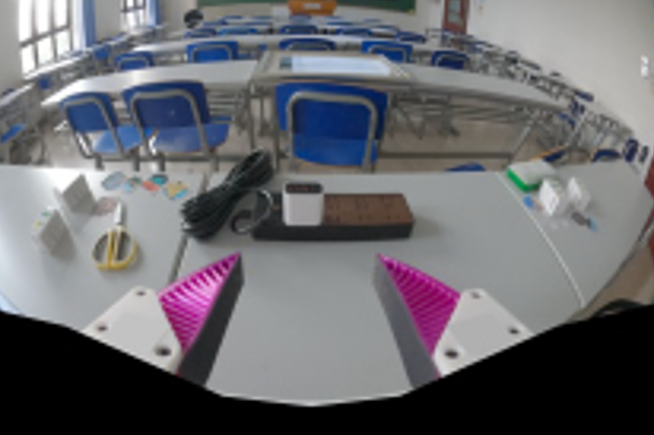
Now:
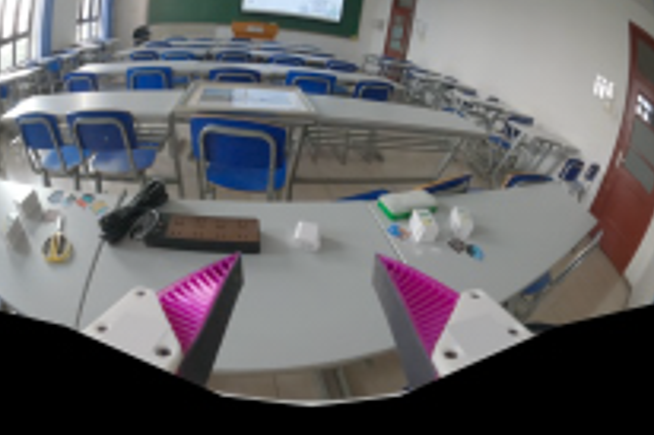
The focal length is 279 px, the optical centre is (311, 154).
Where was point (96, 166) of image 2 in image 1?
[158, 147]
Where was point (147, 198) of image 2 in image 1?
[249, 175]
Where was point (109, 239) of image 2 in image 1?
[197, 234]
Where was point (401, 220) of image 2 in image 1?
[531, 192]
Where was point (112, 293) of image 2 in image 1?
hidden
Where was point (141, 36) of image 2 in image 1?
[192, 20]
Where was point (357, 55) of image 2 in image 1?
[418, 29]
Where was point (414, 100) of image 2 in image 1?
[479, 73]
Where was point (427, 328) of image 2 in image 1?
on the gripper
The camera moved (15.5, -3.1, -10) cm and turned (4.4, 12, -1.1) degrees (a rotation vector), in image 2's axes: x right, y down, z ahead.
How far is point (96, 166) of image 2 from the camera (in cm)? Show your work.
In image 1: (158, 147)
Lens distortion: too large to triangulate
Estimated depth ≈ 110.4 cm
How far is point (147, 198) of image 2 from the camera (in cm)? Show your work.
In image 1: (249, 175)
Lens distortion: too large to triangulate
Estimated depth ≈ 50.7 cm
